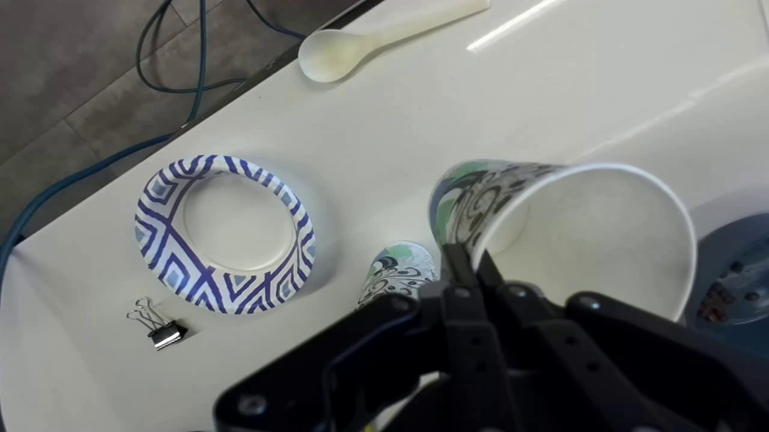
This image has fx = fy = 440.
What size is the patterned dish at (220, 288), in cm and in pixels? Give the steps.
Physical size ≈ 14.9 cm
Opposite edges: (137, 204), (312, 264)
Apparent size = √((312 - 137)² + (264 - 204)²) = 185 px
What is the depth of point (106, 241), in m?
0.419
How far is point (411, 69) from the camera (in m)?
0.344
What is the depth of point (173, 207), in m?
0.387
